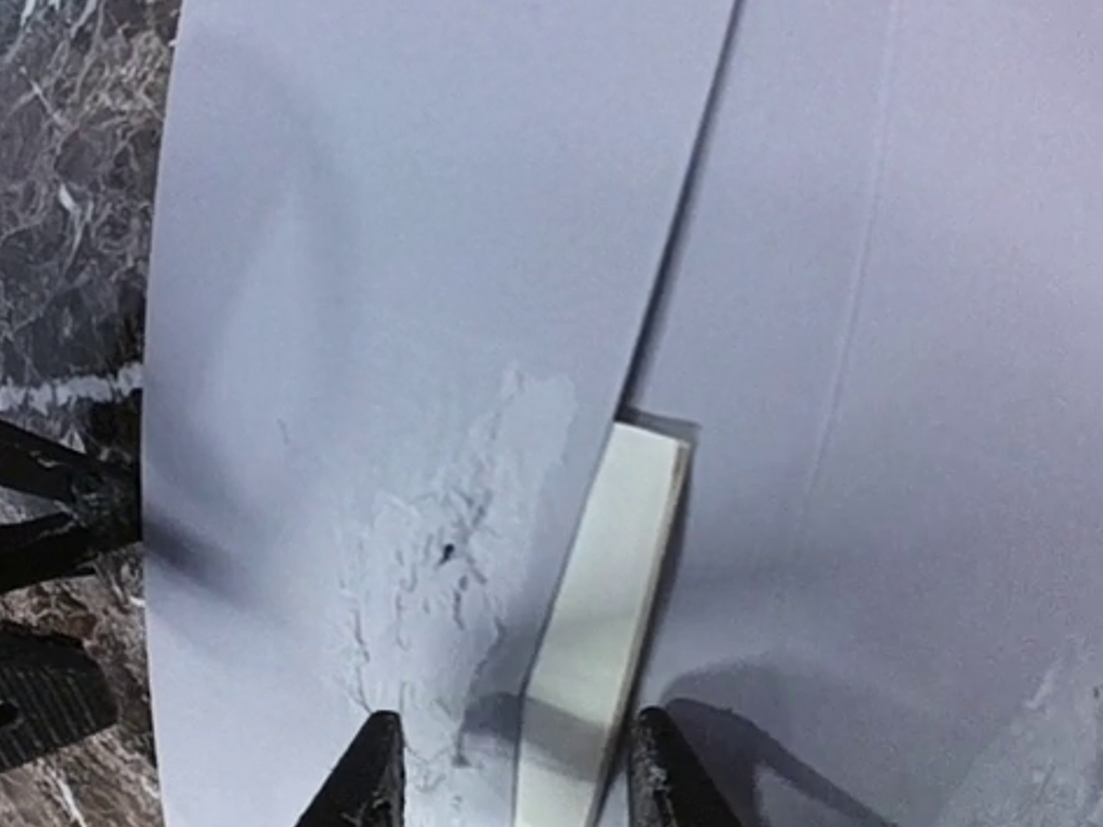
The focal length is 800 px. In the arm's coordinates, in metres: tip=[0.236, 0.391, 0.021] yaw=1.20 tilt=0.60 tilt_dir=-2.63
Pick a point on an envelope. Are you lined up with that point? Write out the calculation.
Envelope: pixel (746, 143)
Where the gripper would land, going straight down: (537, 722)
Offset right in the picture ≈ 0.025 m
Offset up in the picture ≈ 0.073 m
Picture right, in the arm's axes = (cos(yaw), sin(yaw)) = (cos(1.20), sin(1.20)) = (0.362, 0.932)
Picture up, in the arm's axes = (-sin(yaw), cos(yaw)) = (-0.932, 0.362)
Move = offset right × picture right + offset up × picture up = 0.025 × (0.362, 0.932) + 0.073 × (-0.932, 0.362) = (-0.059, 0.050) m
New position = tip + move = (0.236, 0.391) + (-0.059, 0.050) = (0.177, 0.441) m
Length of the move = √((-0.059)² + 0.050²) = 0.077 m
Lined up (within 0.02 m)? 0.077 ≥ 0.02, so no
